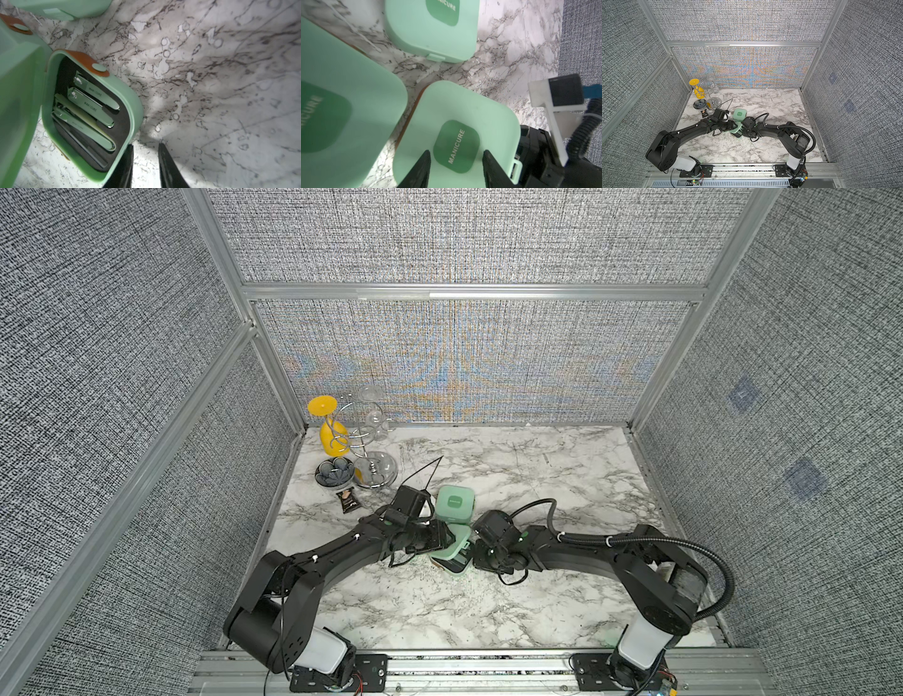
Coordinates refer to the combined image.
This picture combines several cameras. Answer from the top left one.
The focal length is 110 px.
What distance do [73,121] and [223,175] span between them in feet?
0.460

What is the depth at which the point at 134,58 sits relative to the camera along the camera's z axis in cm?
9.1

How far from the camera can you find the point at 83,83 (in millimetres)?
95

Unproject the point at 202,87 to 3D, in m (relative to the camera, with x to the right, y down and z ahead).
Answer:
(0.040, -0.003, 0.076)

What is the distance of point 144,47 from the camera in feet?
0.283

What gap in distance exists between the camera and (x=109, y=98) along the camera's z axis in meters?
0.089

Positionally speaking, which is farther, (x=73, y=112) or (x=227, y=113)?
(x=73, y=112)

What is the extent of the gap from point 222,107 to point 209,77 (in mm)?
22

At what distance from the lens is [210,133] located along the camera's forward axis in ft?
0.261

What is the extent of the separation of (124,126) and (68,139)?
0.255 feet

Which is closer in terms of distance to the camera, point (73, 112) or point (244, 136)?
point (244, 136)

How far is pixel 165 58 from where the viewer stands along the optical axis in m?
0.082

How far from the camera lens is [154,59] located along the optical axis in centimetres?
8.5

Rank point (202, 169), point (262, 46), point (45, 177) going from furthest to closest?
point (45, 177), point (202, 169), point (262, 46)

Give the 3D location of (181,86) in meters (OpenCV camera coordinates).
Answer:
(0.026, -0.004, 0.081)

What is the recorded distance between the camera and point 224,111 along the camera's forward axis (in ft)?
0.242

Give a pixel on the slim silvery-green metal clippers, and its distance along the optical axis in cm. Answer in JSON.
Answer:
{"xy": [99, 94], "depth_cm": 9.2}

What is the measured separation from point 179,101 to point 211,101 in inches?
0.86
